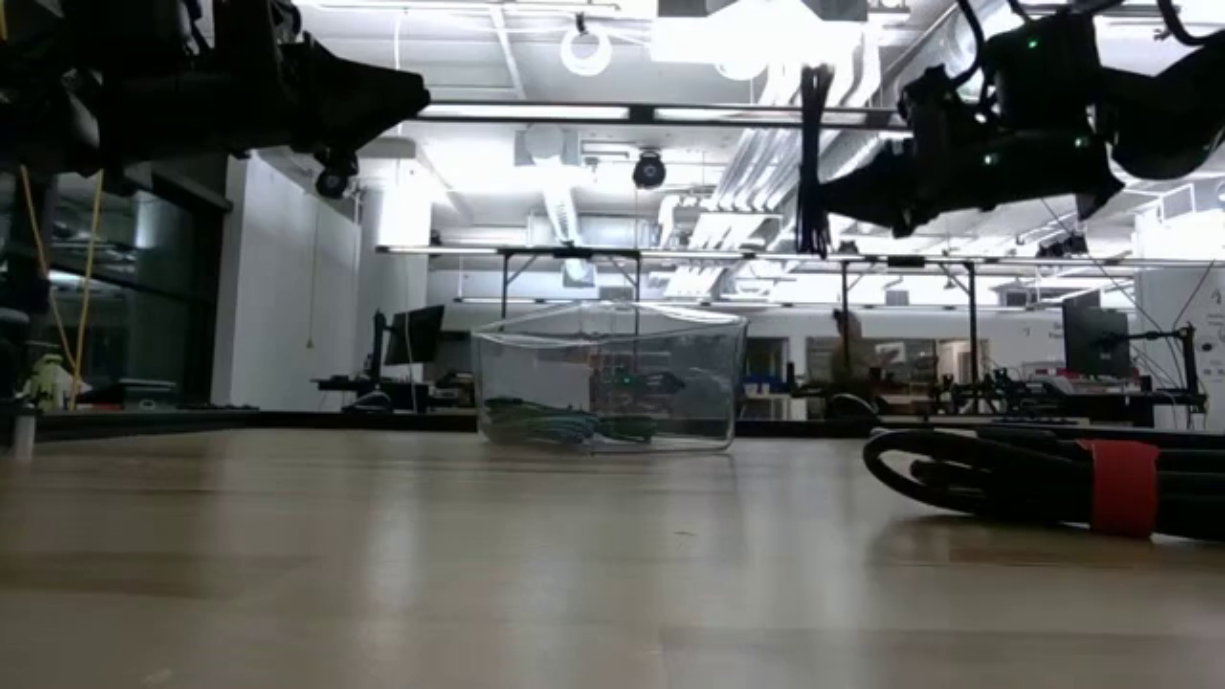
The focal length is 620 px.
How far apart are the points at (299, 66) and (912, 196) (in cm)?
43.0
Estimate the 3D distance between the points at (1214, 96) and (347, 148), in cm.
60.2
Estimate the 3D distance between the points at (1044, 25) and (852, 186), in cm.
17.4
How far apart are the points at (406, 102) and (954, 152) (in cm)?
42.3
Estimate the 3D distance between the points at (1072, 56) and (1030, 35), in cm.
3.4
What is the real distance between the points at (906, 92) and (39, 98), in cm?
60.1
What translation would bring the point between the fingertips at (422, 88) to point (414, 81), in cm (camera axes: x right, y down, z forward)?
-0.1, 0.1, -1.5
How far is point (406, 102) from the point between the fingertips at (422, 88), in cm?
1.7
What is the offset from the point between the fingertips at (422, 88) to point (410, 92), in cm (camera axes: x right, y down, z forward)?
-0.3, 0.9, -1.6
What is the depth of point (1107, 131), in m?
0.492
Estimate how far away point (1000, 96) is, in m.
0.501
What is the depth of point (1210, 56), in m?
0.414
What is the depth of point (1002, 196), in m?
0.477
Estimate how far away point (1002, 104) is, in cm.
49.9
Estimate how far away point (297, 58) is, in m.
0.411
